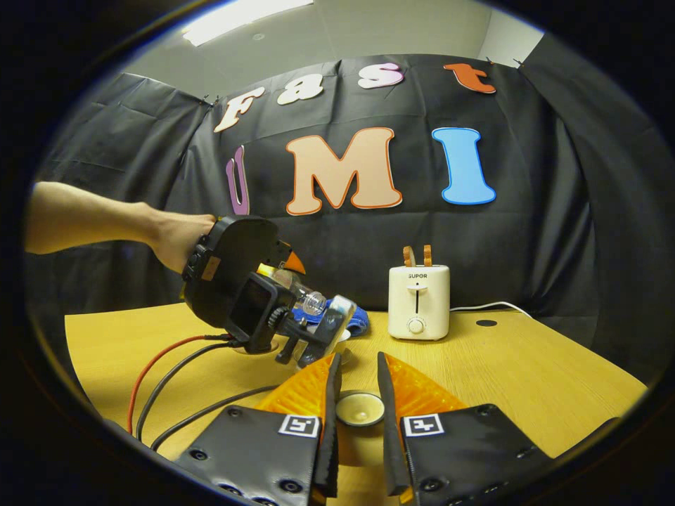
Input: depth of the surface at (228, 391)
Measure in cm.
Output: 22.0 cm
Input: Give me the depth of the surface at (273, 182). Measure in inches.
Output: 30.7 in
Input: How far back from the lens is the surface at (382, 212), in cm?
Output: 64.7 cm
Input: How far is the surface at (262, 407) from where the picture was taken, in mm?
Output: 71 mm
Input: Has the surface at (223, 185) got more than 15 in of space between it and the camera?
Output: Yes
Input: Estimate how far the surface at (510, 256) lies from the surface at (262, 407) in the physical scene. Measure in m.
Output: 0.687 m
